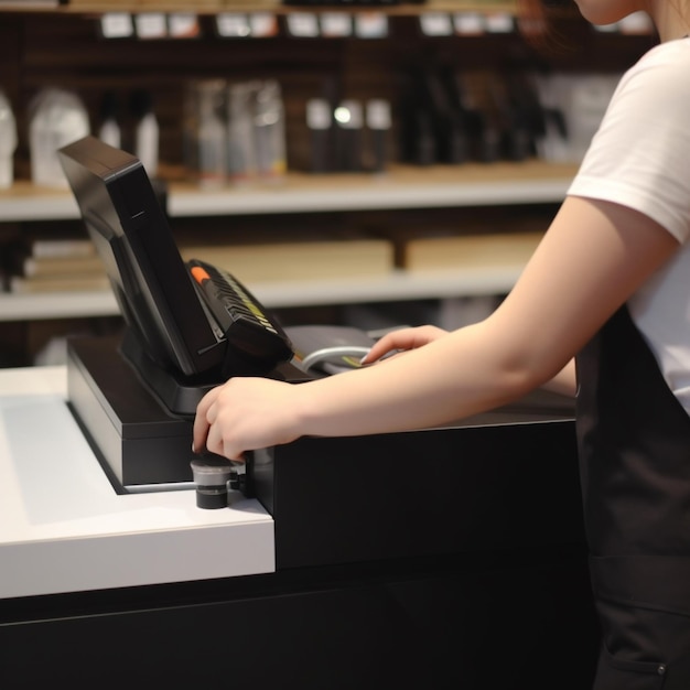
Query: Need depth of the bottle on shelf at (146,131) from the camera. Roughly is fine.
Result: roughly 3.9 metres
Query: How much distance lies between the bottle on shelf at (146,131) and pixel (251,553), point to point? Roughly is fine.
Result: roughly 2.3 metres
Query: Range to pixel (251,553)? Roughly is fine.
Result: roughly 1.8 metres
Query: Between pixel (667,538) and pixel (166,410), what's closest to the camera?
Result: pixel (667,538)
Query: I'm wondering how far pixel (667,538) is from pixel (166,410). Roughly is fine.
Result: roughly 0.6 metres
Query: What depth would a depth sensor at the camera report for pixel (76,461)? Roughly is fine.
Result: roughly 2.0 metres
